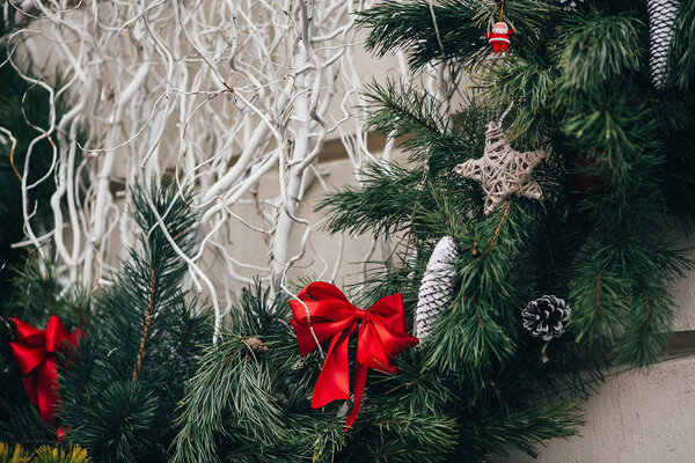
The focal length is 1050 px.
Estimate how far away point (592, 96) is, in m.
1.145
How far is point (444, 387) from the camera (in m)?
1.270
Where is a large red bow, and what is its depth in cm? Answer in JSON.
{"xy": [341, 326], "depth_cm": 132.6}
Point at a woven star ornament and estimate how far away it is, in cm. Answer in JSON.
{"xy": [503, 170], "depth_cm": 125.2}
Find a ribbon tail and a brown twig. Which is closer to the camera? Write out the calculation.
Ribbon tail: at (334, 373), depth ≈ 130.6 cm
Brown twig: at (146, 325), depth ≈ 146.3 cm
Comparison: 130.6 < 146.3
Answer: ribbon tail
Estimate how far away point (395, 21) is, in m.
1.335
